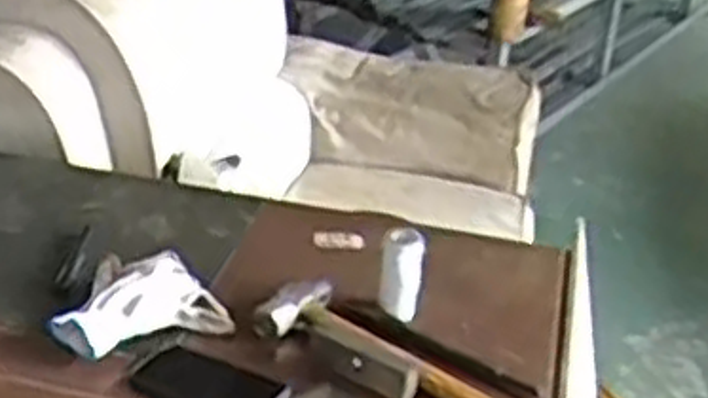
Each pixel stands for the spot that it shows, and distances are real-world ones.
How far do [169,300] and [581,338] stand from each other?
1109mm

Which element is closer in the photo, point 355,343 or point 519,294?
point 355,343

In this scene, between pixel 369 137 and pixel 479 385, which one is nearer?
pixel 479 385

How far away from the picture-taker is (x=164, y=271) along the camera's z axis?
1279mm

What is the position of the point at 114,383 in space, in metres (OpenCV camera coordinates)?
(-0.239, 0.185, 1.143)

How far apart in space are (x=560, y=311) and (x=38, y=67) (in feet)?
3.077

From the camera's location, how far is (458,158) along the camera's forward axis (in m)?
2.465

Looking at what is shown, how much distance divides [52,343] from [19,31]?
761 millimetres

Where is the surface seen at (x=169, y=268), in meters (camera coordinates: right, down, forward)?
(-0.206, 0.078, 1.282)

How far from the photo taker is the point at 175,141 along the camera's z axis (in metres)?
2.203

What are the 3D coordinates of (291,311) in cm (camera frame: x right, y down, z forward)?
(-6.8, 12.3, 125.3)

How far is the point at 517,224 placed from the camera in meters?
2.370

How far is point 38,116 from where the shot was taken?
1790mm

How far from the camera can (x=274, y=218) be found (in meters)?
1.504

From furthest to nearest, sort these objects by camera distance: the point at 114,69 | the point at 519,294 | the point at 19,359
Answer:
the point at 114,69 > the point at 519,294 > the point at 19,359

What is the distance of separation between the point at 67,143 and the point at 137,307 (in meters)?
0.646

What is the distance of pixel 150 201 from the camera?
4.881ft

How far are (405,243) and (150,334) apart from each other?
11.68 inches

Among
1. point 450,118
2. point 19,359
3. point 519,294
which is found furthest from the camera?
point 450,118

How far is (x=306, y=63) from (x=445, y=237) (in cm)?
120.8

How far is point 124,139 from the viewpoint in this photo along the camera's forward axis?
1.857 meters

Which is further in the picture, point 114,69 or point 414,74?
point 414,74

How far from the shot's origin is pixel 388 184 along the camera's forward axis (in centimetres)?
246.5
